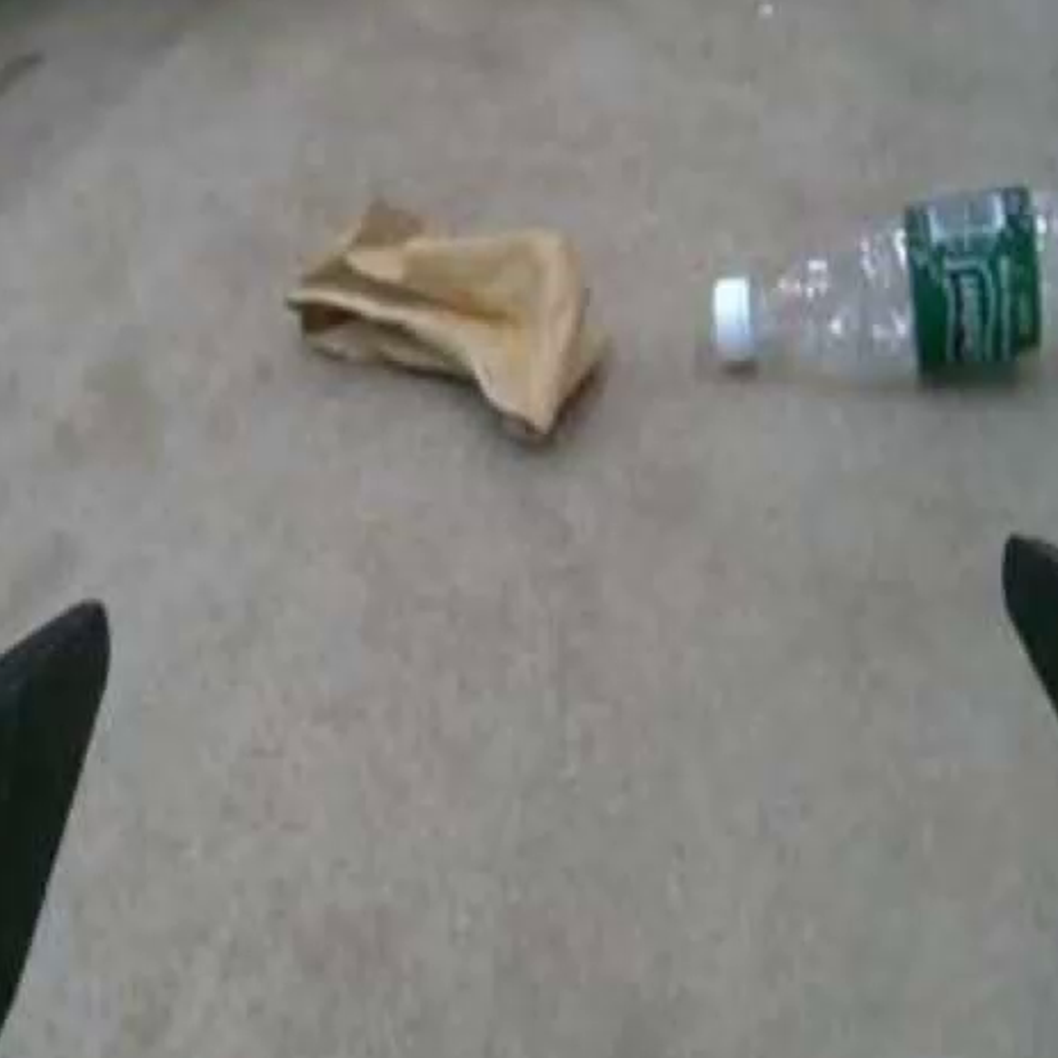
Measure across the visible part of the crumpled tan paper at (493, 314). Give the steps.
True size ~ 15.5 cm
Opposite edges: (329, 249), (601, 358)
Size in pixels = sqrt((601 - 329)**2 + (358 - 249)**2) = 293 px
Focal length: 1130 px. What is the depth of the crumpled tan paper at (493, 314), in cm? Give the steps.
Distance = focal length * true size / size in pixels = 1130 * 15.5 / 293 = 59.8 cm
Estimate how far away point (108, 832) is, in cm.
42.8
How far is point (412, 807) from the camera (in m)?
0.41
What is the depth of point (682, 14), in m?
0.91
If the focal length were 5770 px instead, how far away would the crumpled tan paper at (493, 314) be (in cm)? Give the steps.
Distance = focal length * true size / size in pixels = 5770 * 15.5 / 293 = 305.2 cm
